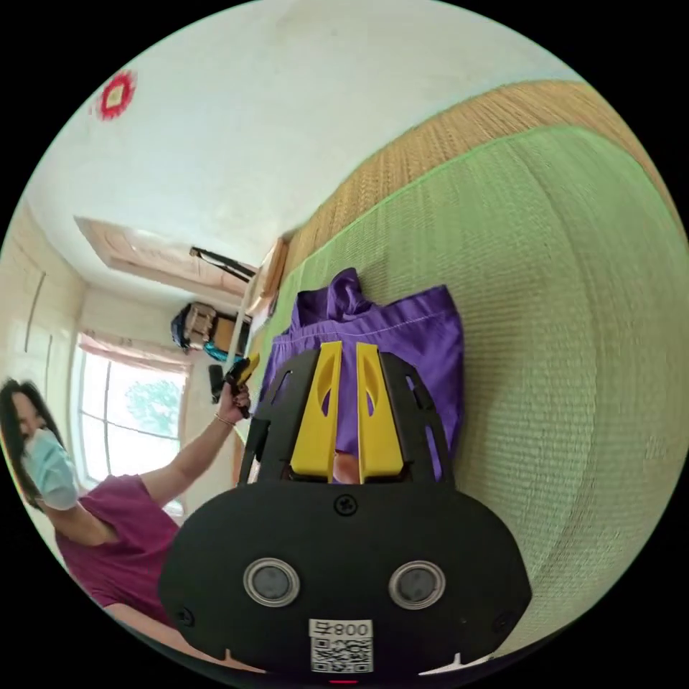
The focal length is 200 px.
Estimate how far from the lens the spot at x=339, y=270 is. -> 435 millimeters
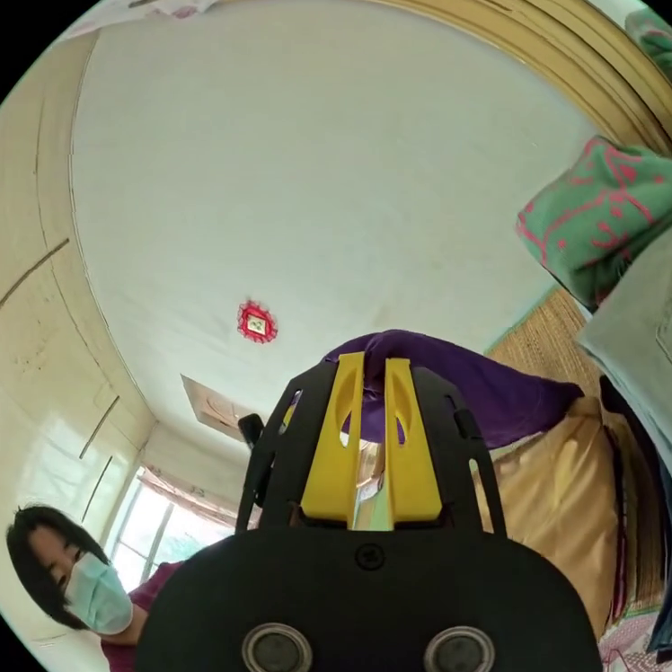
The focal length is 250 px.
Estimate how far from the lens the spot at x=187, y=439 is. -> 3360 millimeters
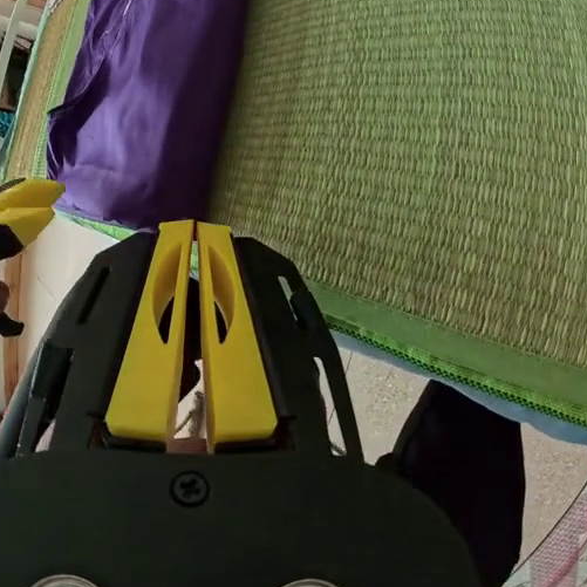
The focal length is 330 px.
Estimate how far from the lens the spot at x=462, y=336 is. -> 134 millimeters
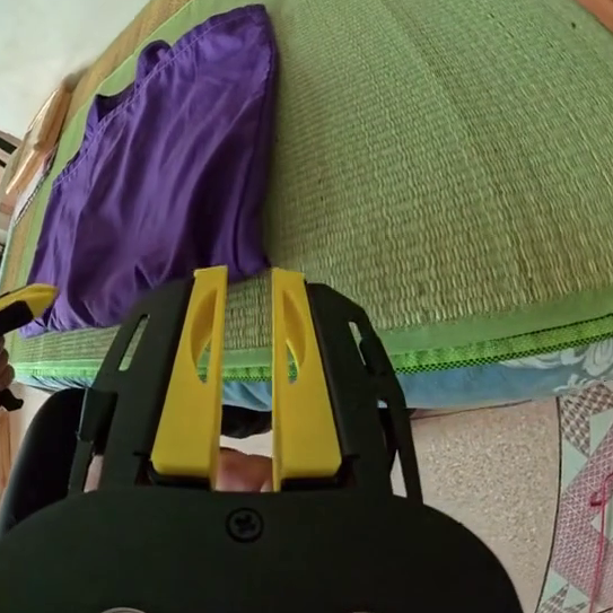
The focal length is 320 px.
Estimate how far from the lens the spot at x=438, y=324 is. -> 165 millimeters
